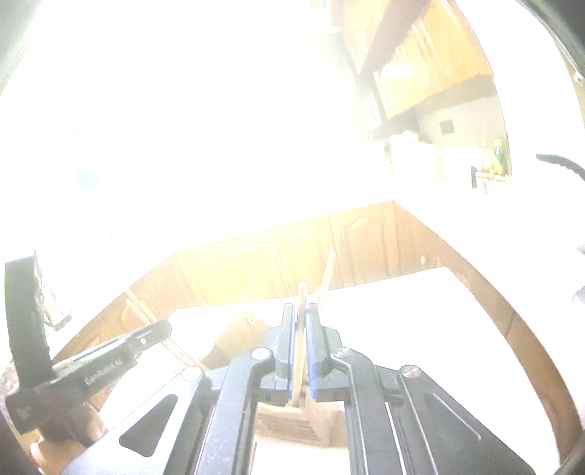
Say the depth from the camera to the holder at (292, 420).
17.0 centimetres
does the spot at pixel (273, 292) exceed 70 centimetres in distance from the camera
Yes
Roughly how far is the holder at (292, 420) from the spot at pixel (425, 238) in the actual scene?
73.8 centimetres
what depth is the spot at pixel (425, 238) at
71.0 centimetres
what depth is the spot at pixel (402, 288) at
44.6 centimetres
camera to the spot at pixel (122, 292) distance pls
89.5 centimetres
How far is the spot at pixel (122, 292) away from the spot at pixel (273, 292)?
90.4 centimetres
